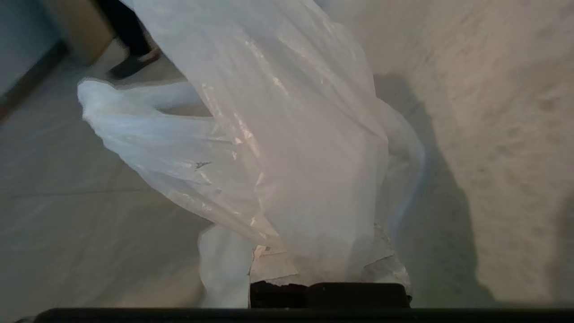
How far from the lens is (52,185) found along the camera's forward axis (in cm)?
98.3

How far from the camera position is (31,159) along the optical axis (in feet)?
3.516

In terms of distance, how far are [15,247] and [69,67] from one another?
42.36 inches

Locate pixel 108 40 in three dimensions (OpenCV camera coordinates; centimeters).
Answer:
(-101.5, -70.4, 163.9)

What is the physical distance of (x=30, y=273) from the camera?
0.777 meters

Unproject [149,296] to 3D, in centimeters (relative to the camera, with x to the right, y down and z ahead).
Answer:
(-34.7, 33.3, 72.7)

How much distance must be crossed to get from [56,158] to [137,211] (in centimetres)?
46.0

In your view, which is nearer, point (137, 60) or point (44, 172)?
point (44, 172)

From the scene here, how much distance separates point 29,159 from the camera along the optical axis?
1068mm

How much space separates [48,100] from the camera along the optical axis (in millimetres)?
1327

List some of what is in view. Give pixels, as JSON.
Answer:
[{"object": "trash bag", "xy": [278, 135]}]

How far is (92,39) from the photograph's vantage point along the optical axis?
150.0 centimetres

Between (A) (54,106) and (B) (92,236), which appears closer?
(B) (92,236)

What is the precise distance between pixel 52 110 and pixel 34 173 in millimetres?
391

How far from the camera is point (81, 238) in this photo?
84.2 cm

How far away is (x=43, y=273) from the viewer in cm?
77.7

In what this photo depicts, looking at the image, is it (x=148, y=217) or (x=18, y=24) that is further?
(x=18, y=24)

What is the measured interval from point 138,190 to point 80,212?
0.574 ft
